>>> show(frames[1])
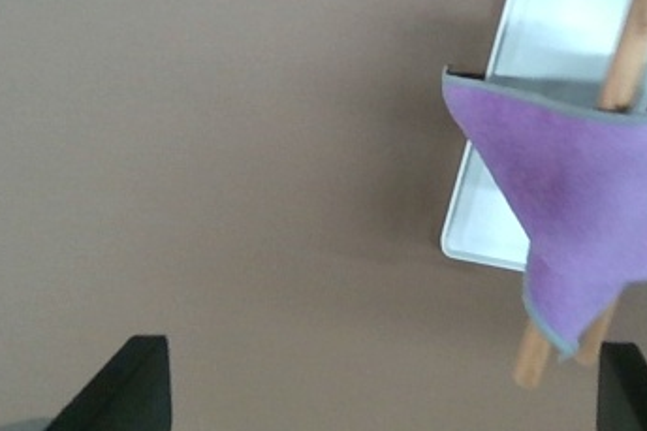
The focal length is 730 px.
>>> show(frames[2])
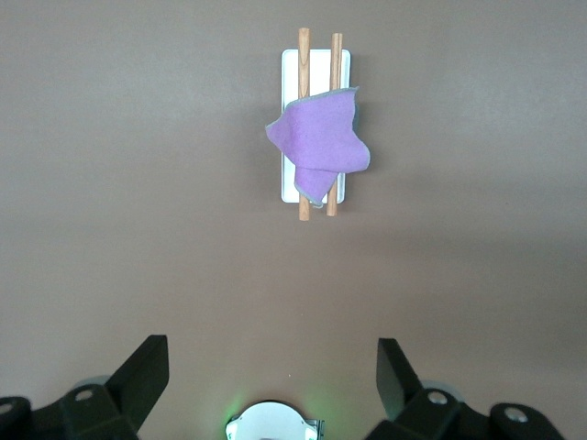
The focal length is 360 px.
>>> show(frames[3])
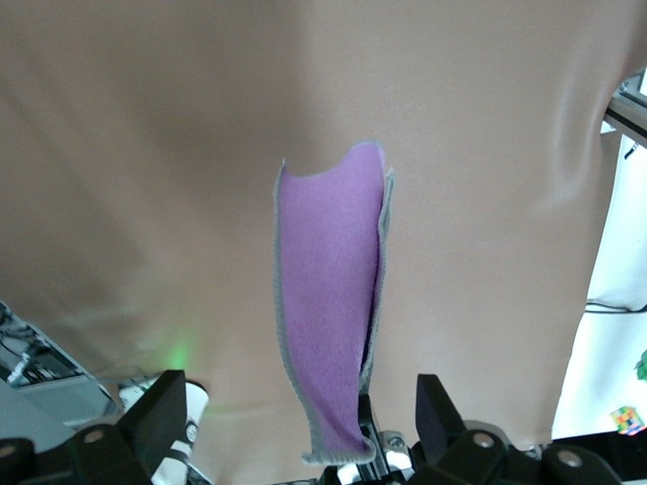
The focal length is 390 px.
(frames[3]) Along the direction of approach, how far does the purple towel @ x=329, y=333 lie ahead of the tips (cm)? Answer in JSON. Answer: {"answer_cm": 4.3}
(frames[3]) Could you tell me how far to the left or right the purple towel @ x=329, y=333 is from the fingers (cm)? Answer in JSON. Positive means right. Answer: {"right_cm": 1.1}
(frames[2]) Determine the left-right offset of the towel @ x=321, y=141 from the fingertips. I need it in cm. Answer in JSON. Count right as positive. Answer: {"right_cm": 4.2}
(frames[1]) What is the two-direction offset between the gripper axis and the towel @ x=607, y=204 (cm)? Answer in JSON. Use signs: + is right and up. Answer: {"right_cm": 9.1, "up_cm": 0.1}
